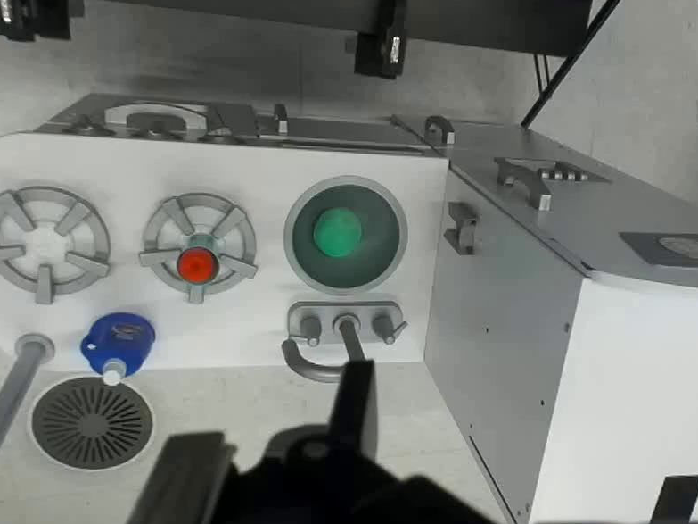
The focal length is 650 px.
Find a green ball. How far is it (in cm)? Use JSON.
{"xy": [338, 232], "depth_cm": 86.0}
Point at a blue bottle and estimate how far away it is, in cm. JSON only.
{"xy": [116, 344], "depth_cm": 79.8}
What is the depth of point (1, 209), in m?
0.740
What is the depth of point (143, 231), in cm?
79.9
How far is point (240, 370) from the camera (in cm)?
149.0
